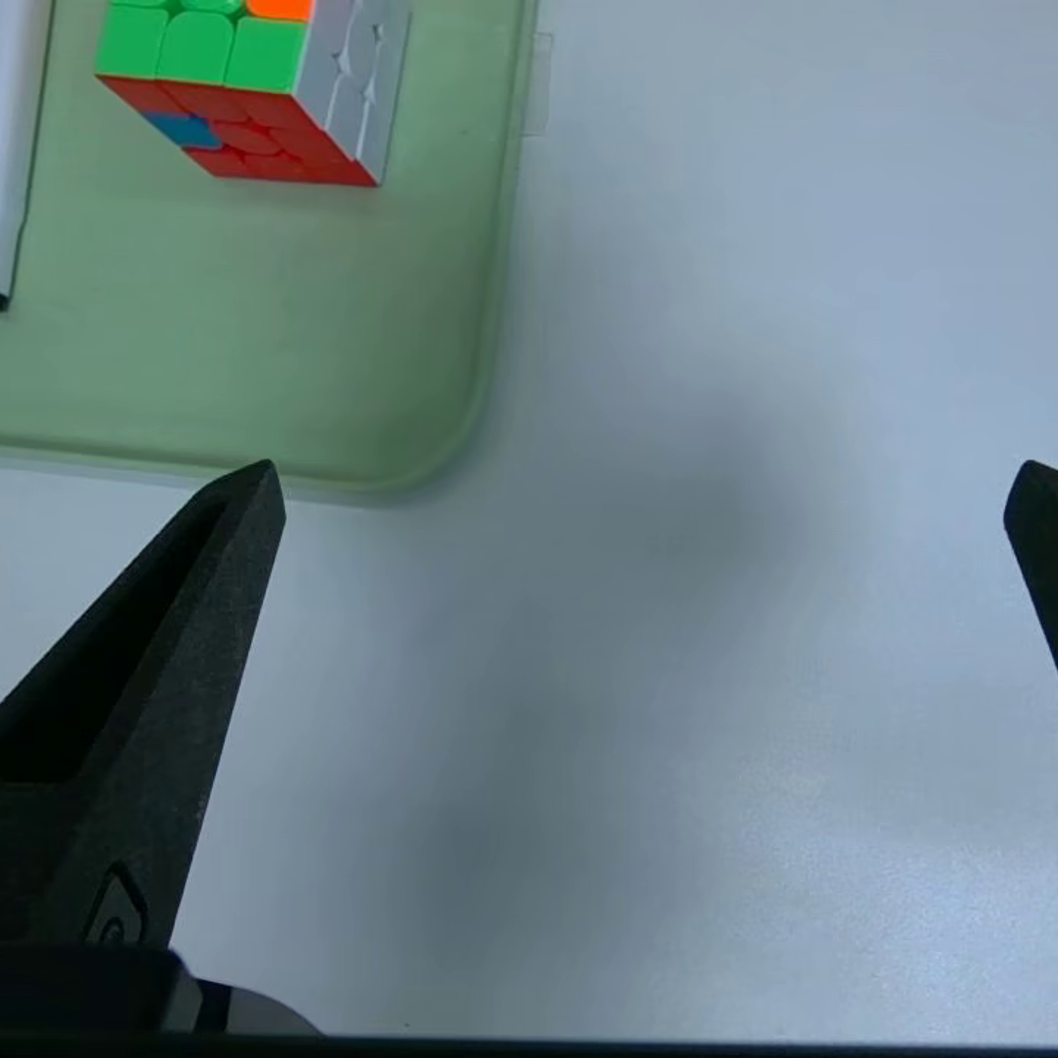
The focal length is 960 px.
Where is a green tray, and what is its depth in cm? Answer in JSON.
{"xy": [247, 321], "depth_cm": 28.2}
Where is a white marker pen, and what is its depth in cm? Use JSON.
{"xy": [12, 49], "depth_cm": 28.8}
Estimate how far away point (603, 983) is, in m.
0.250
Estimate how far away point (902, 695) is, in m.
0.243
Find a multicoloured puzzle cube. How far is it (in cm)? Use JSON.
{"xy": [260, 78], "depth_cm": 22.5}
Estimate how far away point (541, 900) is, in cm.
25.5
